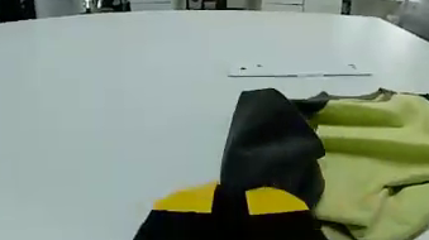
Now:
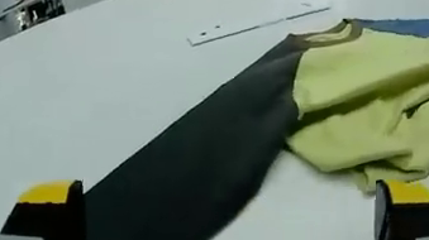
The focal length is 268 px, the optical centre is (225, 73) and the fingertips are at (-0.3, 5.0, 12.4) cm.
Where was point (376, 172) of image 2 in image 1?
[331, 232]
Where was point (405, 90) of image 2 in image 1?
[403, 168]
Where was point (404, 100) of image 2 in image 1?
[394, 176]
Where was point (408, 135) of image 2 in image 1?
[375, 210]
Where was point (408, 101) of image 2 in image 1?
[396, 178]
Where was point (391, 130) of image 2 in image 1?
[363, 200]
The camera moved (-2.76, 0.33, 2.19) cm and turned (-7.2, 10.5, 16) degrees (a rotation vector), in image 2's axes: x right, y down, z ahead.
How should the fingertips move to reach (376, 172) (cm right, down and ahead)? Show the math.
In image 1: (331, 232)
Lens distortion: too large to triangulate
Depth by eye ~ 17.7 cm
Right of the camera ~ 11.9 cm
Down from the camera ~ 7.9 cm
Offset = (right, down, depth) - fingertips = (11.9, 7.9, 17.7) - (-0.3, 5.0, 12.4) = (12.2, 2.9, 5.3) cm
Between the fingers? no
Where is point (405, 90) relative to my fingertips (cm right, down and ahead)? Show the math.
In image 1: (403, 168)
Lens distortion: too large to triangulate
Depth by eye ~ 23.9 cm
Right of the camera ~ 19.2 cm
Down from the camera ~ 1.8 cm
Offset = (right, down, depth) - fingertips = (19.2, 1.8, 23.9) - (-0.3, 5.0, 12.4) = (19.5, -3.2, 11.5) cm
Between the fingers? no
